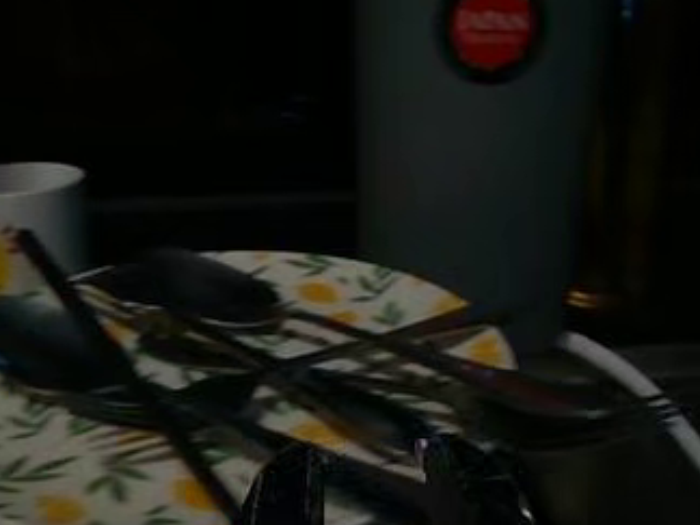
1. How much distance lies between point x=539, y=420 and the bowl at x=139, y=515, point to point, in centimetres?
10.7 cm
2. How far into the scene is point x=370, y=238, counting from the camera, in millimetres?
426 mm
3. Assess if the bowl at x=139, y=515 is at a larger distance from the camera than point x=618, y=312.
no
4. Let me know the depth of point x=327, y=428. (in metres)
0.243 m
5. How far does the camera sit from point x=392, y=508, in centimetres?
20.8 cm
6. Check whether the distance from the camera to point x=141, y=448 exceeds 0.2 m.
yes
